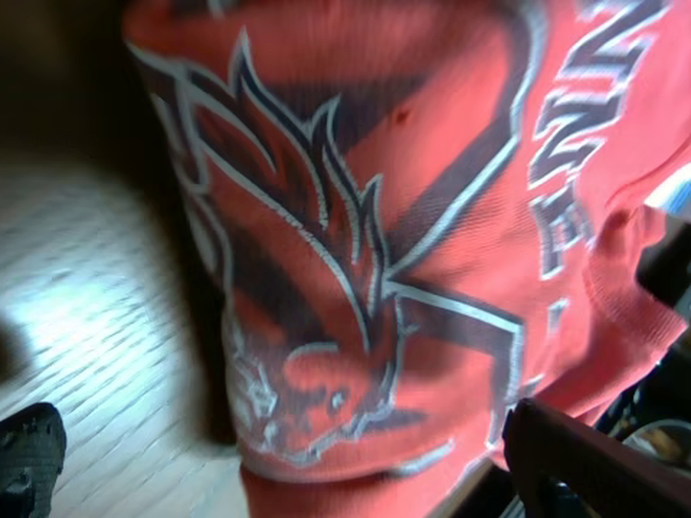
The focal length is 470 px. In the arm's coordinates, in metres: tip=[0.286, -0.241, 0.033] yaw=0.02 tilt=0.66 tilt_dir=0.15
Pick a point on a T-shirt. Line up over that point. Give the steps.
T-shirt: at (428, 144)
Where the gripper would land: (260, 406)
Gap right in the image: about 0.025 m
Gap up in the image: about 0.056 m
Image right, in the arm's axes = (cos(yaw), sin(yaw)) = (cos(0.02), sin(0.02)) = (1.000, 0.020)
Image up, in the arm's axes = (-sin(yaw), cos(yaw)) = (-0.020, 1.000)
Move = gap right * image right + gap up * image up = 0.025 * (1.000, 0.020) + 0.056 * (-0.020, 1.000) = (0.024, 0.057) m
Target = tip + move = (0.286, -0.241) + (0.024, 0.057) = (0.310, -0.184) m
Length of the move = sqrt(0.024^2 + 0.057^2) = 0.062 m
Already lined up (within 0.02 m)? 0.062 >= 0.02, so no
